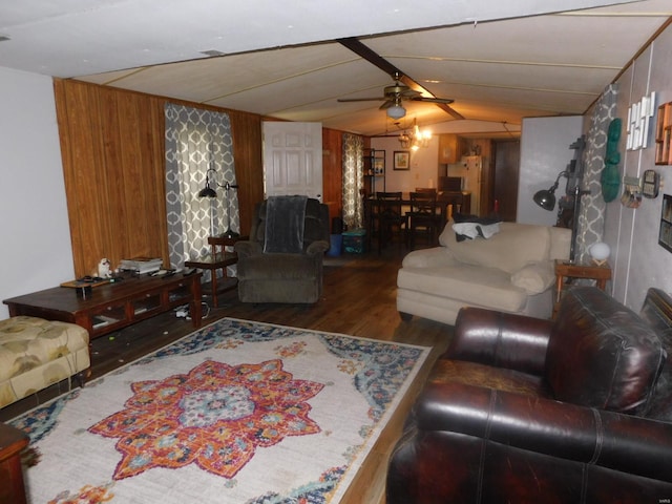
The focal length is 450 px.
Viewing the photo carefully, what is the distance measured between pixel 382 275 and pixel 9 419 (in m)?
4.13

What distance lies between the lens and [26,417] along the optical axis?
2508mm

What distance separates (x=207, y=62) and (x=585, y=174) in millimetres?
3666

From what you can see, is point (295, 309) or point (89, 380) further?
point (295, 309)

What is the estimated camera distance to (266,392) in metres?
2.77

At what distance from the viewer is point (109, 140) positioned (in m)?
4.05

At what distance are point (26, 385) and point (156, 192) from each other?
252cm

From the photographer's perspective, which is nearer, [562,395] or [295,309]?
[562,395]

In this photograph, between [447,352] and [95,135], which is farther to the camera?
[95,135]

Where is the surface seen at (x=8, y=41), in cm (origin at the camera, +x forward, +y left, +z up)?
(248, 178, 115)

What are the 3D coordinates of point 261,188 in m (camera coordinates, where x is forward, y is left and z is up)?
(6.32, 1.03, 0.88)

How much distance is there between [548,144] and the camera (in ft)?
20.6

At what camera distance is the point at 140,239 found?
14.6 ft

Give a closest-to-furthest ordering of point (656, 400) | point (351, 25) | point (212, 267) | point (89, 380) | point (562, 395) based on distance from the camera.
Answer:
point (656, 400)
point (562, 395)
point (351, 25)
point (89, 380)
point (212, 267)

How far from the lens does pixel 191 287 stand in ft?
12.7

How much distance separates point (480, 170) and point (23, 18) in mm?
9941

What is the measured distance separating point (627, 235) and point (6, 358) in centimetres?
375

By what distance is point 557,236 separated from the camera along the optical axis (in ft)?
12.0

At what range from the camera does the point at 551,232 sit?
12.1ft

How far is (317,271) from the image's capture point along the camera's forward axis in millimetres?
4484

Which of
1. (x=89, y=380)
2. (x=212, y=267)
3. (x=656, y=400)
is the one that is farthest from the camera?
(x=212, y=267)

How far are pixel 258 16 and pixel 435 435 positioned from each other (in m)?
1.89

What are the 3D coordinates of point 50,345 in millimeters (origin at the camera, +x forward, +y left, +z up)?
(2625, 1648, -543)
